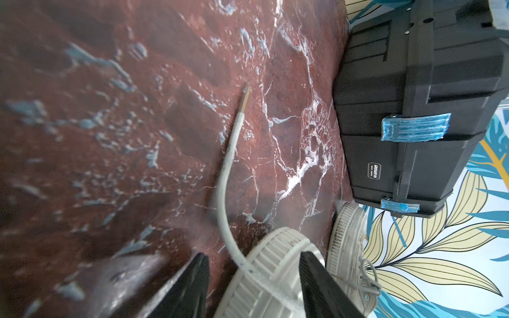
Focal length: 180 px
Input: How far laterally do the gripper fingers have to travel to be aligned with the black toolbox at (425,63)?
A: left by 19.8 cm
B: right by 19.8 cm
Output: B
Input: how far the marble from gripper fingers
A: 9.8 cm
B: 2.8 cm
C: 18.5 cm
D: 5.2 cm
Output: A
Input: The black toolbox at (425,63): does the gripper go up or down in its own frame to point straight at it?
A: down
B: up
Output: B
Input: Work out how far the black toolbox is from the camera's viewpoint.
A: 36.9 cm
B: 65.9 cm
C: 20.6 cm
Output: C
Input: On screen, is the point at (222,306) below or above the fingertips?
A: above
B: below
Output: B
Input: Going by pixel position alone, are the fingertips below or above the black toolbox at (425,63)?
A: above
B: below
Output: B
